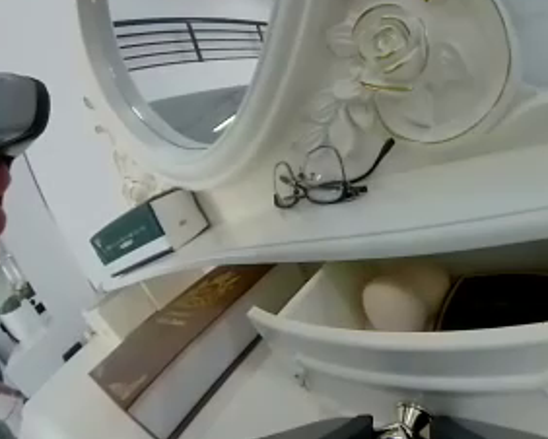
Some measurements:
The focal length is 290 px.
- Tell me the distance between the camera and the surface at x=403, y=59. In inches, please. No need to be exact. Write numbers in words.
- Seven inches
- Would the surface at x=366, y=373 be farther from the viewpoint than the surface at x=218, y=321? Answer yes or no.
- No
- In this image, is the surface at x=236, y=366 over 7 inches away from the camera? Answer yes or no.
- Yes
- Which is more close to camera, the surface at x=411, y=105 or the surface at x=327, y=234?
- The surface at x=327, y=234
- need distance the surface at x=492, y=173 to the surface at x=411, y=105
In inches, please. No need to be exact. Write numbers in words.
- Four inches
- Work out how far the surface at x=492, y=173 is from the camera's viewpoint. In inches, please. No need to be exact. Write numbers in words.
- Five inches
